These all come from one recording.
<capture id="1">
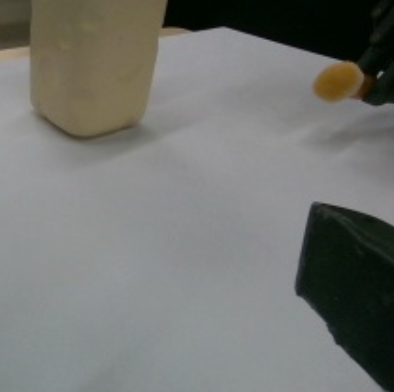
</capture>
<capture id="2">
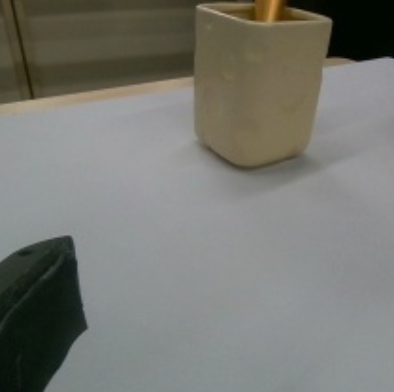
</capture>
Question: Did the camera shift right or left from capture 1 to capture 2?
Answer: left

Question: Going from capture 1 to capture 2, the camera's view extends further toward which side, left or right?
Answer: left

